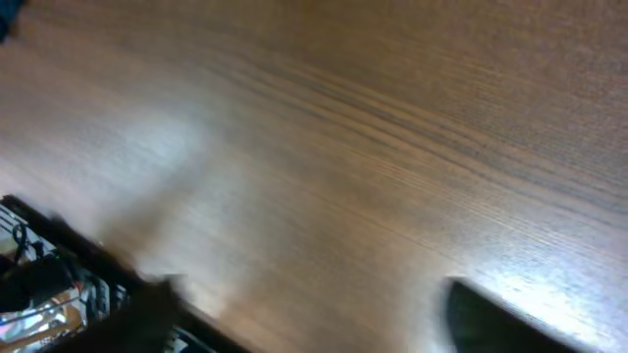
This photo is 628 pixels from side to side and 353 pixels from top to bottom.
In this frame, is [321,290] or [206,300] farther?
[206,300]

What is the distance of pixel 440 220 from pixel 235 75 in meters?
0.22

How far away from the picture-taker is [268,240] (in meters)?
0.33

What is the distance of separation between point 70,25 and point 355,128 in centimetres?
36.2

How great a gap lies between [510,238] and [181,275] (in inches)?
14.71

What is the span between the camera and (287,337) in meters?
0.36

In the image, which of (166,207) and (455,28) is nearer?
(455,28)

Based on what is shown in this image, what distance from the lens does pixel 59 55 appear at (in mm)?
391

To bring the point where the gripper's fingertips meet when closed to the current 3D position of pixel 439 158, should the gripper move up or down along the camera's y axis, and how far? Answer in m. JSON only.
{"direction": "up", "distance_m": 0.048}

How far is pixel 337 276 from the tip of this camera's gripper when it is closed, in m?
0.23

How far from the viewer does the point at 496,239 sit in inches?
9.37

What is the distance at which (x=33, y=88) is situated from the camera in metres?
0.43

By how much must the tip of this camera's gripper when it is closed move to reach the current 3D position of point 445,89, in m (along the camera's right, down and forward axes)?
(0.095, -0.096, 0.129)

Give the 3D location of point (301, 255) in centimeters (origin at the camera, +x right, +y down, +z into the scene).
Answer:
(-1.0, 8.0, 32.0)

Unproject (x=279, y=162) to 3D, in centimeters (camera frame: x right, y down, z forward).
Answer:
(-3.0, -1.2, 30.0)

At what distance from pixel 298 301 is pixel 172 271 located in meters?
0.19

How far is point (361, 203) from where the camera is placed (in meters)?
0.28

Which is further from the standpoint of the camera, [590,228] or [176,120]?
[176,120]

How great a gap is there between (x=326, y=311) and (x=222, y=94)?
241 millimetres

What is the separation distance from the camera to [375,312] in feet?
0.99

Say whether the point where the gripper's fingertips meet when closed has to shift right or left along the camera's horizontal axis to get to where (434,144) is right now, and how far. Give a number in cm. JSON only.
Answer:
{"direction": "right", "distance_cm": 9.2}

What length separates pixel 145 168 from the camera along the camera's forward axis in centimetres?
38.2

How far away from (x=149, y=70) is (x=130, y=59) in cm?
3.1

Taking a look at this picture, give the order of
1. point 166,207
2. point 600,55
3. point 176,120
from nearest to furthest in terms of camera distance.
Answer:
point 600,55 → point 176,120 → point 166,207

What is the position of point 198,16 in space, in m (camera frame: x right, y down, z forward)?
(-0.104, -0.147, 0.291)

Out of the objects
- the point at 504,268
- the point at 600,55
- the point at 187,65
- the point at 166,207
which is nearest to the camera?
the point at 600,55

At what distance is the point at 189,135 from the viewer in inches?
13.28
